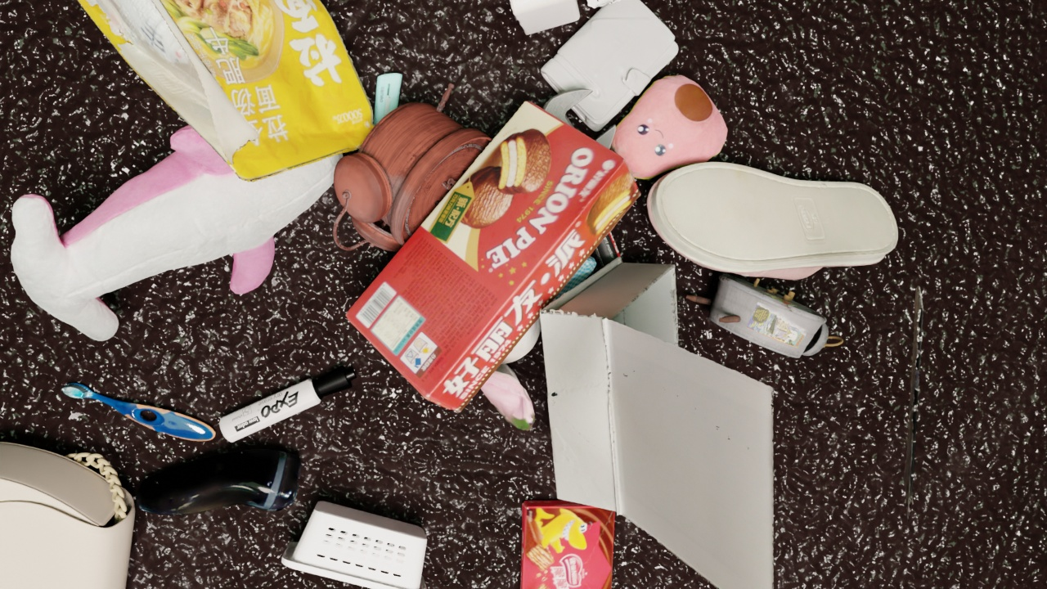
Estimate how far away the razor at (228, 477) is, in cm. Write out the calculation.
Edge pixels: (139, 484), (298, 478)
True span parallel to the image plane: about 14.2 cm
Apparent span = sqrt((298 - 139)^2 + (484 - 478)^2) = 159 px
Focal length: about 750 px
Distance from the camera = focal length * true span / apparent span = 750 * 14.2 / 159 = 67.0 cm
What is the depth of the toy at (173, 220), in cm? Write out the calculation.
Edge pixels: (25, 291), (338, 157)
True span parallel to the image plane: about 28.1 cm
Apparent span = sqrt((338 - 25)^2 + (291 - 157)^2) = 340 px
Distance from the camera = focal length * true span / apparent span = 750 * 28.1 / 340 = 62.0 cm
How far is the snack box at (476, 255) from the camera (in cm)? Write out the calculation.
Edge pixels: (591, 139), (397, 370)
True span parallel to the image plane: about 24.5 cm
Apparent span = sqrt((591 - 397)^2 + (370 - 139)^2) = 302 px
Distance from the camera = focal length * true span / apparent span = 750 * 24.5 / 302 = 60.8 cm
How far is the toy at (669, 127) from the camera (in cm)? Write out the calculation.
Edge pixels: (626, 164), (710, 99)
True span parallel to the image plane: about 10.0 cm
Apparent span = sqrt((710 - 626)^2 + (164 - 99)^2) = 106 px
Distance from the camera = focal length * true span / apparent span = 750 * 10.0 / 106 = 70.8 cm
